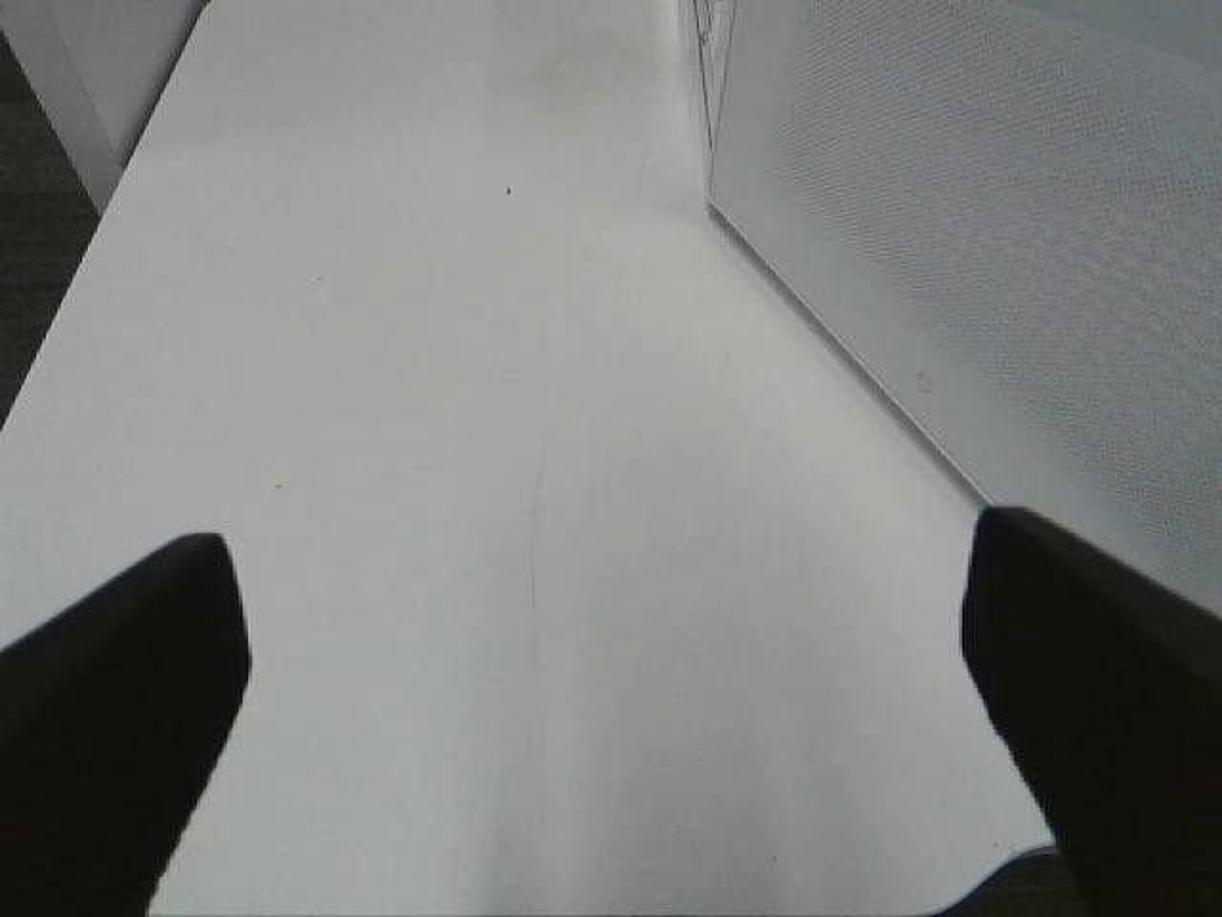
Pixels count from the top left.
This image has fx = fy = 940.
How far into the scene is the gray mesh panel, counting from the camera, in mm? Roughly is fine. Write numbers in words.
three hundred forty-five millimetres
